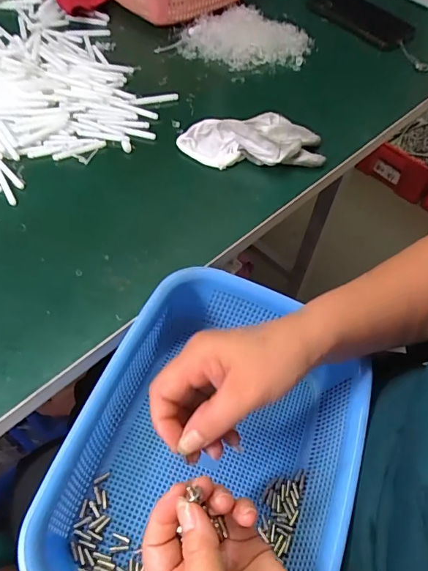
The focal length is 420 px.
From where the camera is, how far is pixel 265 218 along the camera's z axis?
1.419 ft

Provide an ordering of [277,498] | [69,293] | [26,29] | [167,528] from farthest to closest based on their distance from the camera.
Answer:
1. [26,29]
2. [69,293]
3. [277,498]
4. [167,528]

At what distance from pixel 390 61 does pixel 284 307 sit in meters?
0.446

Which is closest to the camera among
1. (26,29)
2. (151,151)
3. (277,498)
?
(277,498)

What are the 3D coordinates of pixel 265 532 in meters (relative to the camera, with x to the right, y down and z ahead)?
(0.044, 0.208, 0.321)

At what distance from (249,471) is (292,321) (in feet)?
0.511

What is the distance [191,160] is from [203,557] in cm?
39.4

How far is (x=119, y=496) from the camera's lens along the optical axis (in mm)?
324

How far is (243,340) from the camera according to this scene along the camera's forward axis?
274mm

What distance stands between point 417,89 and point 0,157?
558mm

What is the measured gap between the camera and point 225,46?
0.595 metres

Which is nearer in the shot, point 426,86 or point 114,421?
point 114,421

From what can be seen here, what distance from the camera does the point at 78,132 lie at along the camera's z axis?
500 millimetres

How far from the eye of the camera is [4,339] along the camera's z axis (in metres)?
0.344

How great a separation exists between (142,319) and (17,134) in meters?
0.276

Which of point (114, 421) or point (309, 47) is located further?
point (309, 47)

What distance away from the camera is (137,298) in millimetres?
376

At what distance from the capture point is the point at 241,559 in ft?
0.808

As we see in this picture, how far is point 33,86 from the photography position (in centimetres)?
52.7

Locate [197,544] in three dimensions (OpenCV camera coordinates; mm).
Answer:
(-9, 147, 217)

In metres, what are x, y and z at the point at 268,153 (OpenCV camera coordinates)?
(0.058, -0.133, 0.466)

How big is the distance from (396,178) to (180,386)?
1.466 meters

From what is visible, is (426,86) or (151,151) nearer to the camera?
(151,151)
